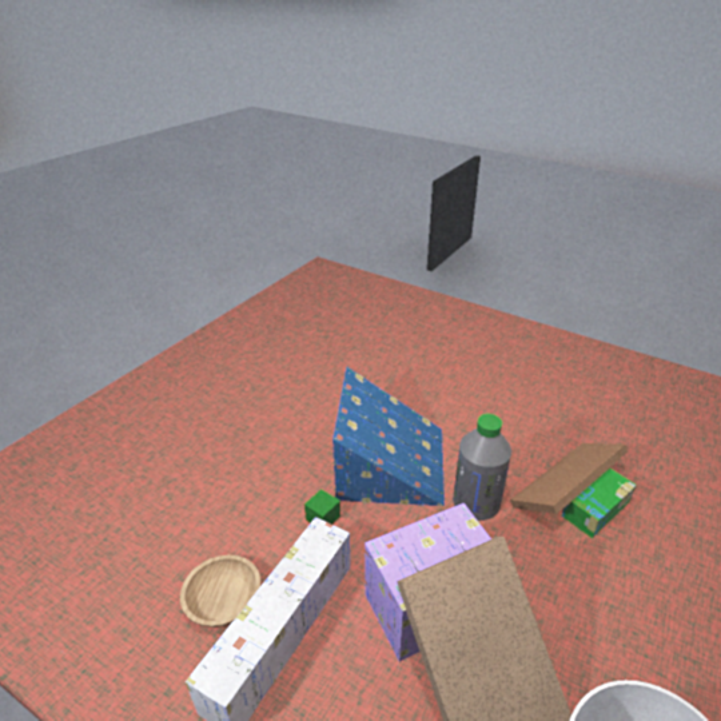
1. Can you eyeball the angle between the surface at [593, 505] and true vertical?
90 degrees
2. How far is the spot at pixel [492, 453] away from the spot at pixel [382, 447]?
151 mm
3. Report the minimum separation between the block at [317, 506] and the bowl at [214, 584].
94 mm
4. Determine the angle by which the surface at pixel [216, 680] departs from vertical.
90 degrees
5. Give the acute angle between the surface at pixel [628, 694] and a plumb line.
1 degree
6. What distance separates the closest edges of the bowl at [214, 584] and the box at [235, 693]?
16 mm
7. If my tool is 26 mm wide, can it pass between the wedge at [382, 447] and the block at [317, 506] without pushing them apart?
Nope
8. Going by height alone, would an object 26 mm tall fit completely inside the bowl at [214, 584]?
Nope
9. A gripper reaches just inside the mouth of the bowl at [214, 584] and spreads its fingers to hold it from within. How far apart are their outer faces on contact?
76 mm
